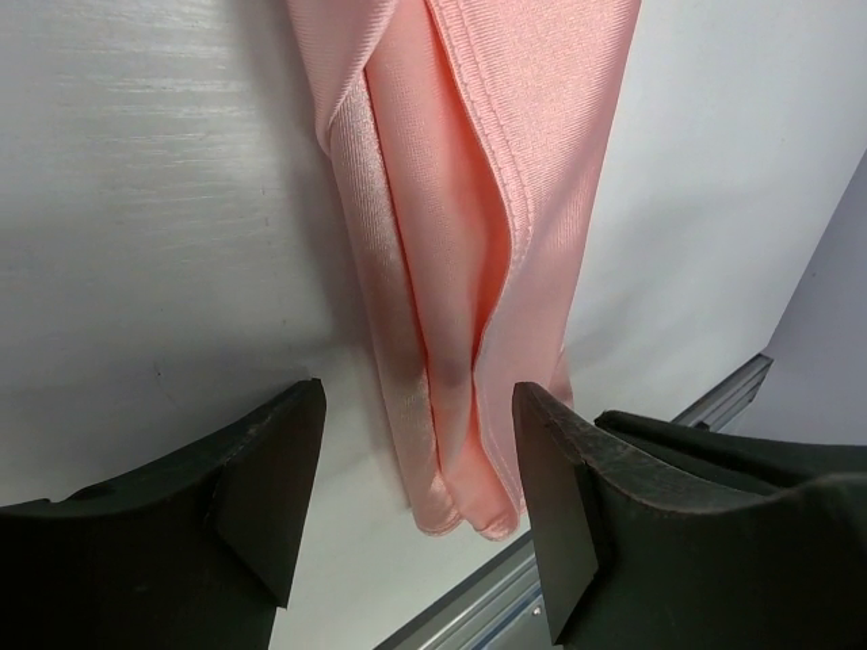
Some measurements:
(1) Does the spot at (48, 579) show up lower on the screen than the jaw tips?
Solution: Yes.
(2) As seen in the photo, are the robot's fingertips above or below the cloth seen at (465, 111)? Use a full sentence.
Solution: In the photo, the robot's fingertips are below the cloth seen at (465, 111).
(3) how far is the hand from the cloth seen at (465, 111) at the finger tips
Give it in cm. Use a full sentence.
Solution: The Euclidean distance from the gripper fingertips to the cloth is 7.4 centimetres.
